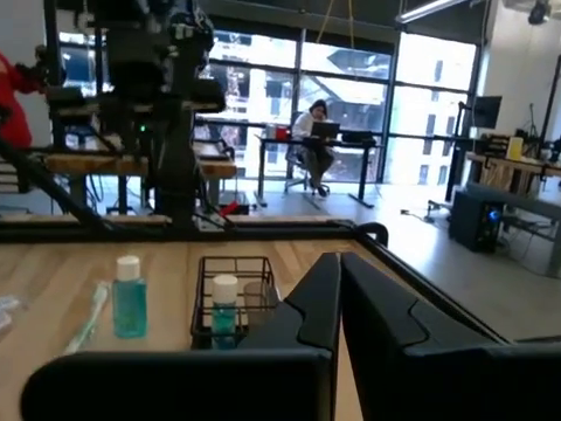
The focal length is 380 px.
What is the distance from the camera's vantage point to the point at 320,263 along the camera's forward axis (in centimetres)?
9.7

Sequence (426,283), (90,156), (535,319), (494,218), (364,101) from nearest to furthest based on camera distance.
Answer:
(426,283)
(90,156)
(535,319)
(494,218)
(364,101)

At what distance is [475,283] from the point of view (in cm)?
245.8

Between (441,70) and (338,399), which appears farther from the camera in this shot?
(441,70)

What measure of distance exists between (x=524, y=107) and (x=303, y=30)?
300.2 cm

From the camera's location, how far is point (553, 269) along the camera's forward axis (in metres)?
2.655

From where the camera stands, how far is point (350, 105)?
4588 millimetres

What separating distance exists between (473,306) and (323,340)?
2418 mm

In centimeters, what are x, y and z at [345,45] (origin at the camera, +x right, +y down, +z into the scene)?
(76.4, -194.1, 439.9)

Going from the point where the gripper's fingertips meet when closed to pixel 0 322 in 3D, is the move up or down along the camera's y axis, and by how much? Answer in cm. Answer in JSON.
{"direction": "down", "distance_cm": 10.7}

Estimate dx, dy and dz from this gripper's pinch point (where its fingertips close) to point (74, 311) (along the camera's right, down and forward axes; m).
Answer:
(-0.268, 0.105, 0.374)

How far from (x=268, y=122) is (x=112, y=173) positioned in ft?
10.056

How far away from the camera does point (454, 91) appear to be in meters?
4.704

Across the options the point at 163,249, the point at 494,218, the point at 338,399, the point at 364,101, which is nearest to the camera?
the point at 338,399

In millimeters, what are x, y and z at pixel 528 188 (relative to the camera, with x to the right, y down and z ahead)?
(2197, -191, 3193)

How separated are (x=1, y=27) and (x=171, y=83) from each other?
11.169 feet

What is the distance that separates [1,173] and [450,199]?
157.58 inches

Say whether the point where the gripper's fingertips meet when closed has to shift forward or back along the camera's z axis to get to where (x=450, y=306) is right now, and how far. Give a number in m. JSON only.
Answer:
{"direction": "forward", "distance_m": 0.405}

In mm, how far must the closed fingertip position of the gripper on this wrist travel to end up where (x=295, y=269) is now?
540

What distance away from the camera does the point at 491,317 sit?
2029mm

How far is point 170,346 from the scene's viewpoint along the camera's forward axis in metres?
0.425

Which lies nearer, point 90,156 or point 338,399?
point 338,399

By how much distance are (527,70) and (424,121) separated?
145.7 centimetres

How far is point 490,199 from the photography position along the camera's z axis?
3.009m

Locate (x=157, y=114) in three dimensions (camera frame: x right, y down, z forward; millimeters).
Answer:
(-137, -108, 438)

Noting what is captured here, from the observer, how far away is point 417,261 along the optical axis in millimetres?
2759

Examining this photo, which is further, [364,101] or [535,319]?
[364,101]
